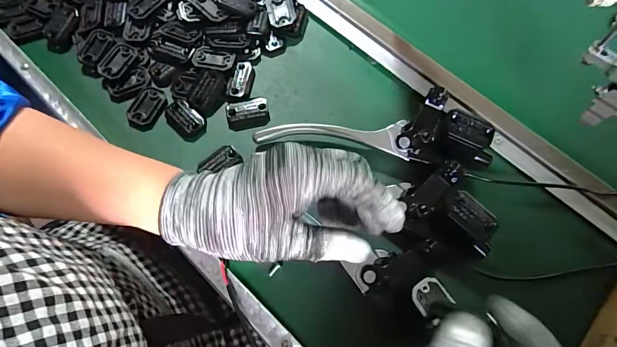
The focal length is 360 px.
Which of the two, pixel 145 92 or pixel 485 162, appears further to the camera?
pixel 145 92

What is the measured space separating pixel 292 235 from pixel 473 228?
152mm

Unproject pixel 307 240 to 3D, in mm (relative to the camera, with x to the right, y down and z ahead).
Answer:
(-1, 41, 222)

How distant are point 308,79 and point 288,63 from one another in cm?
2.8

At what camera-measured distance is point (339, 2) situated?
40.6 centimetres

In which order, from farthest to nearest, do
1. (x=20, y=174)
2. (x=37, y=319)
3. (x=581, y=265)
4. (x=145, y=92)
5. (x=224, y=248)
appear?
1. (x=145, y=92)
2. (x=581, y=265)
3. (x=20, y=174)
4. (x=224, y=248)
5. (x=37, y=319)

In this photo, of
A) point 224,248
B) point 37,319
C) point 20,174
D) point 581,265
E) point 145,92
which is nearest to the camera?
point 37,319

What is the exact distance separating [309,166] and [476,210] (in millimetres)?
156

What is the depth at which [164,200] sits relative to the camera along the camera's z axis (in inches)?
8.74

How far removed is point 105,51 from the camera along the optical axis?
37.3 cm

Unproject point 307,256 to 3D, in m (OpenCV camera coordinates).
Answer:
(-0.001, 0.051, 0.223)

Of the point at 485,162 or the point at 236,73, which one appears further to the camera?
the point at 236,73

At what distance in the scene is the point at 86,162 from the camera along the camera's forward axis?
0.24m

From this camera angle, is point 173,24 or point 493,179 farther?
point 173,24

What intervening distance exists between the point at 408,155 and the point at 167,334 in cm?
26.4

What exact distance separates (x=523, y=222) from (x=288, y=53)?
0.28 meters

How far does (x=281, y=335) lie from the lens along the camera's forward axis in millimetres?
289

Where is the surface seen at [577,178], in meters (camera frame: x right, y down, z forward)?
(0.246, 0.005, 0.330)

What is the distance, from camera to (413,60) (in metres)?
0.38

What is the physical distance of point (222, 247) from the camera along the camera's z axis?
218 mm

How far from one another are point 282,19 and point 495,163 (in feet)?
0.84

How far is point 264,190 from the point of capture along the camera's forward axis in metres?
0.21

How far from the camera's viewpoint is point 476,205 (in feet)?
0.95
